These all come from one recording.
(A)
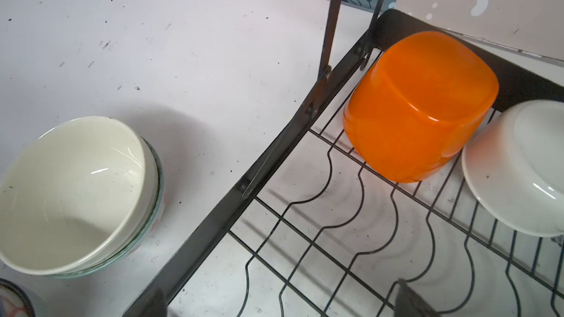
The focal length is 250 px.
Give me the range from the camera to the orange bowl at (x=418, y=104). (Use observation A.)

7.3 inches

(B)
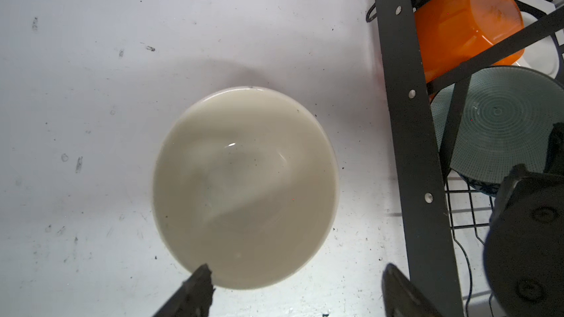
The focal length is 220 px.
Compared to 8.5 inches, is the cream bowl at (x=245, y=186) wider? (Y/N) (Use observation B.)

N

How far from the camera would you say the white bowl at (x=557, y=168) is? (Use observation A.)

7.5 inches

